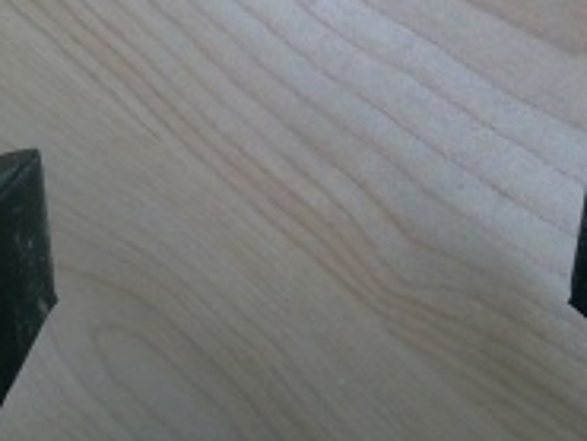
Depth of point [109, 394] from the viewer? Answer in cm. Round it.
16 centimeters
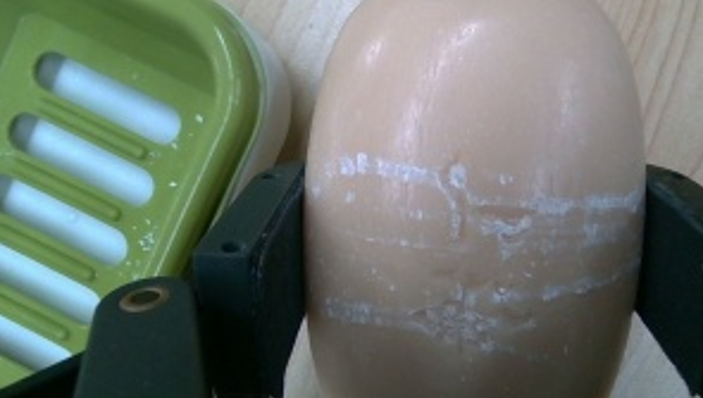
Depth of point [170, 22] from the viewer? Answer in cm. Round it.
11 centimeters
